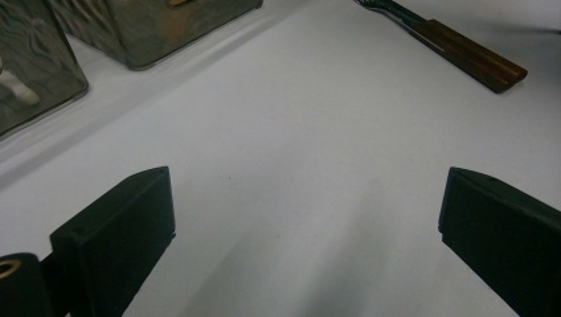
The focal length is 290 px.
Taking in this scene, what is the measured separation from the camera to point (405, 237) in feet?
0.457

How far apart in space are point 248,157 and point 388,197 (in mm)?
79

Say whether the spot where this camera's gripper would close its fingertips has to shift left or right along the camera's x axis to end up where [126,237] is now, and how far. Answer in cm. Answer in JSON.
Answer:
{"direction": "left", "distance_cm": 4.5}

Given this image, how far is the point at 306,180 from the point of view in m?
0.154

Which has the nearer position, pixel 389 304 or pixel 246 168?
pixel 389 304

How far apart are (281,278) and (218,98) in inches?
4.69

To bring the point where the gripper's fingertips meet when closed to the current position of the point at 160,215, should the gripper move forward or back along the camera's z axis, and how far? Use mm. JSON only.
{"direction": "back", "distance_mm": 34}

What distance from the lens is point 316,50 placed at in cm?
23.5

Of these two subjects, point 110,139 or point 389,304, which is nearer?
point 389,304

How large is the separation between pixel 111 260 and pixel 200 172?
91 millimetres

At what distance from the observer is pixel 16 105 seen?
5.87 inches

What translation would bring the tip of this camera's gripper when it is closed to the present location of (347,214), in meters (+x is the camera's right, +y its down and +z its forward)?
(0.024, 0.021, 0.031)

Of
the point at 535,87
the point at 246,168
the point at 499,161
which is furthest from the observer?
the point at 535,87

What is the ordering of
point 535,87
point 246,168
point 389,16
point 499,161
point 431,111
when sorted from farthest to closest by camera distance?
1. point 389,16
2. point 535,87
3. point 431,111
4. point 499,161
5. point 246,168

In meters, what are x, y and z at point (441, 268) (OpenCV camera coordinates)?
(0.074, 0.051, 0.131)

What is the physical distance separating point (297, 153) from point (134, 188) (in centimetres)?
10.3

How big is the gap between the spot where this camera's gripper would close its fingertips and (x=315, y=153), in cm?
5.5

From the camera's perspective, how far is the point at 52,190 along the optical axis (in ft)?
0.446

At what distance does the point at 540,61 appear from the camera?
0.260 metres

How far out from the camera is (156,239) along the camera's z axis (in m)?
0.078

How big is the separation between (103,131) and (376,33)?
0.237 m

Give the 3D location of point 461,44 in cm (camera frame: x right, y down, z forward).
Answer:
(15.2, -9.7, 24.0)

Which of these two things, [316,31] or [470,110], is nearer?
[470,110]

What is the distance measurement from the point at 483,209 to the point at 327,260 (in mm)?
73

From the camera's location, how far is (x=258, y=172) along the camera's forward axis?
15.5 cm

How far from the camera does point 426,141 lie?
18.2 centimetres

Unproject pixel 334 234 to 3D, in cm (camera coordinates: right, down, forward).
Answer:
(2.5, 3.6, 13.7)
